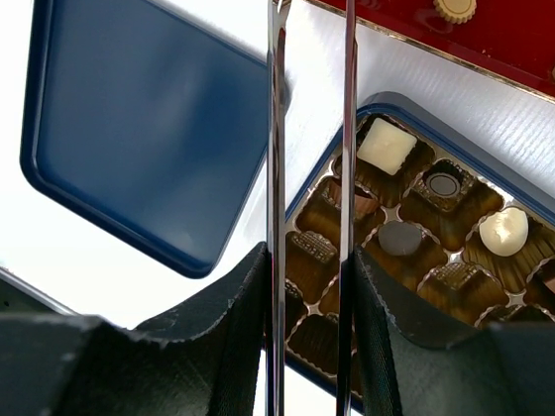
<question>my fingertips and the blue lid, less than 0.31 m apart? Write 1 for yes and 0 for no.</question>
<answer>1</answer>
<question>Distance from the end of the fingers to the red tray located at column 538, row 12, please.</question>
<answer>~0.177 m.</answer>
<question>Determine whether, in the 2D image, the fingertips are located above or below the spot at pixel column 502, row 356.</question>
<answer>Above.</answer>
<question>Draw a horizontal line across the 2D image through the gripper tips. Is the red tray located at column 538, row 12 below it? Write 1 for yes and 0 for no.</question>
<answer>0.</answer>
